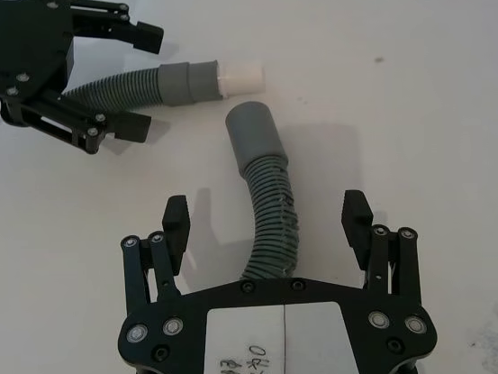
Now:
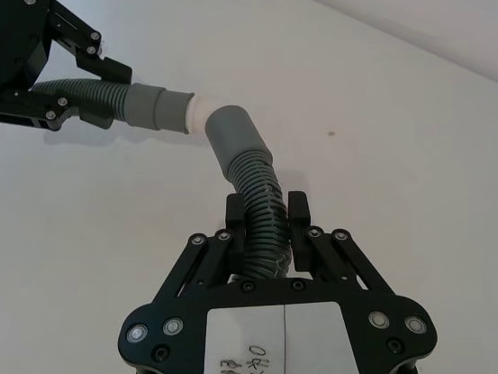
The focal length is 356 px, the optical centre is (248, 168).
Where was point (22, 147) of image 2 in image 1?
hidden
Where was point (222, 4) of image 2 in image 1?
out of view
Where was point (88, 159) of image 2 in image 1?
hidden
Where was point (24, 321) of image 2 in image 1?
[53, 295]
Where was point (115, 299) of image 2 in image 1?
hidden
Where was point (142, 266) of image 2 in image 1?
hidden
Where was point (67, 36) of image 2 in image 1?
moved
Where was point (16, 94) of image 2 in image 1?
moved
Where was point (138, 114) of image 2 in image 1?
moved
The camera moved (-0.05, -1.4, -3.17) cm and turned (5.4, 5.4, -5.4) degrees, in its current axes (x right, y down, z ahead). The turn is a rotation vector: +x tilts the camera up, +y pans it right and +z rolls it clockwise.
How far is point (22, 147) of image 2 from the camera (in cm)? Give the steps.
In image 1: hidden, so can't triangulate
Depth by eye ≈ 27.9 cm
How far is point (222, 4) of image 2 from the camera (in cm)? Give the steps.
In image 1: out of view, so can't triangulate
Depth by eye ≈ 34.1 cm
